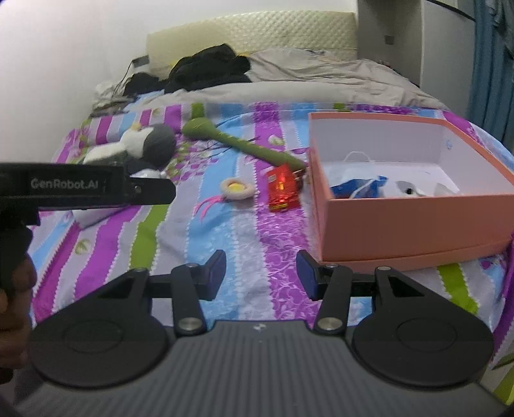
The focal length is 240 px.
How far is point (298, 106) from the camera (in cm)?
72.3
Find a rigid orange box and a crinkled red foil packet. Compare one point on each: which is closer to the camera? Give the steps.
Rigid orange box: pixel (404, 232), depth ≈ 22.2 cm
Crinkled red foil packet: pixel (282, 193), depth ≈ 41.6 cm
Depths: 22.2 < 41.6
Answer: rigid orange box
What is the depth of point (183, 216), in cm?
42.3
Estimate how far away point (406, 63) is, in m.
1.574
